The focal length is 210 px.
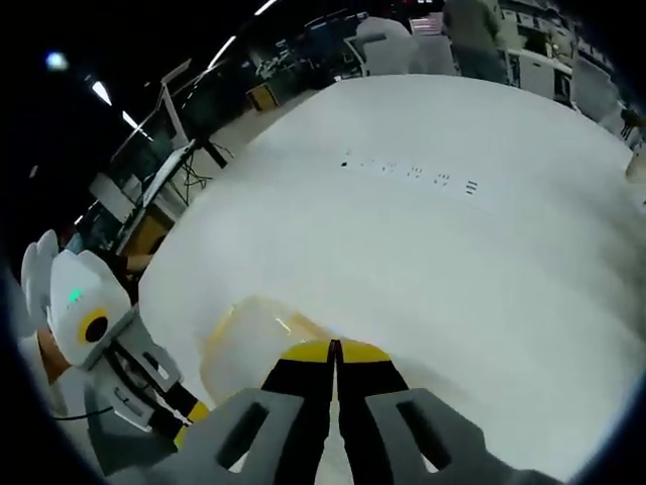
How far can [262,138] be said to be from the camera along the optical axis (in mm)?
646

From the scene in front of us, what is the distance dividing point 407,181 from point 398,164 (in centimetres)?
4.6

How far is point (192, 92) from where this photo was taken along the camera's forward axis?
3269 mm

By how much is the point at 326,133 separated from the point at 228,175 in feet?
1.075

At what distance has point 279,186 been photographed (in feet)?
1.314

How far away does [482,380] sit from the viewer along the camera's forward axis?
12.1 cm

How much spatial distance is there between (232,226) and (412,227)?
1.079ft

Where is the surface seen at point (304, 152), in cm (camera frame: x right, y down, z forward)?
(-6.0, -21.2, 44.5)

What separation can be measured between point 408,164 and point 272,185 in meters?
0.267

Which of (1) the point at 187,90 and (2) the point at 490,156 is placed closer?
(2) the point at 490,156

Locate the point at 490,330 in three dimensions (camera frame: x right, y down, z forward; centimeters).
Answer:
(14.3, 7.6, 14.2)

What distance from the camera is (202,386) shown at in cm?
21.8

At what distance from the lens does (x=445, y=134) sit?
305 millimetres

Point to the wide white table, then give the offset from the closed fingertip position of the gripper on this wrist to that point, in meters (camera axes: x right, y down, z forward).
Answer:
[454,253], offset (0.118, -0.048, 0.069)

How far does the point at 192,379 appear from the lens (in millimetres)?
230

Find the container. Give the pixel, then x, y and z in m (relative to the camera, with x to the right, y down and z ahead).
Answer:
(247, 328), at (-0.107, 0.106, 0.246)

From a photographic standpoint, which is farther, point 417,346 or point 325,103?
point 325,103

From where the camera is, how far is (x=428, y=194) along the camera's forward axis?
250 mm

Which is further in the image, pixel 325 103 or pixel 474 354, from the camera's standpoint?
pixel 325 103
